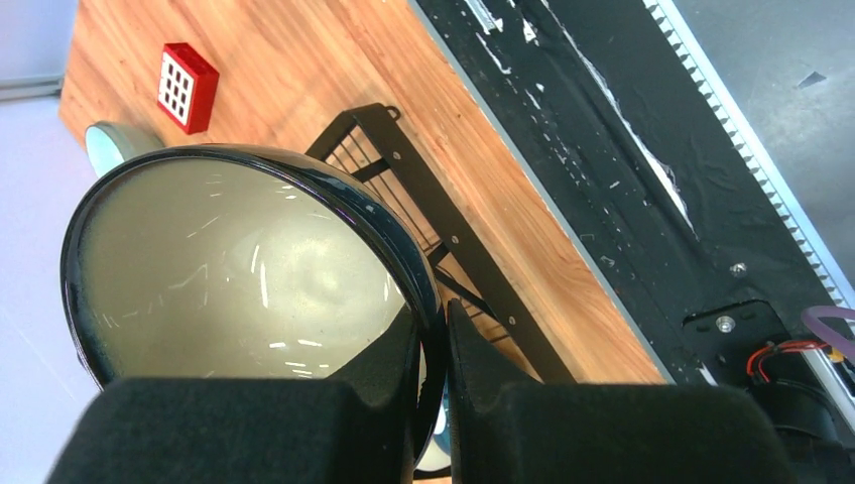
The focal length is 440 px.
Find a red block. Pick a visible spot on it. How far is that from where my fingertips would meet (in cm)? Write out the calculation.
Where the fingertips would meet: at (433, 300), depth ≈ 14.9 cm
Red block: at (188, 75), depth ≈ 53.7 cm
Ahead = object depth − fingertip depth = 53.7 − 14.9 = 38.8 cm
Right of the fingertips ≈ -30.8 cm
Down from the fingertips ≈ -23.2 cm
Distance = √(ahead² + right² + down²) = √(38.8² + (-30.8)² + (-23.2)²) = 54.7 cm
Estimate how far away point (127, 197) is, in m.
0.130
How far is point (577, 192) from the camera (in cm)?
39.7
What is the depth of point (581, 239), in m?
0.415
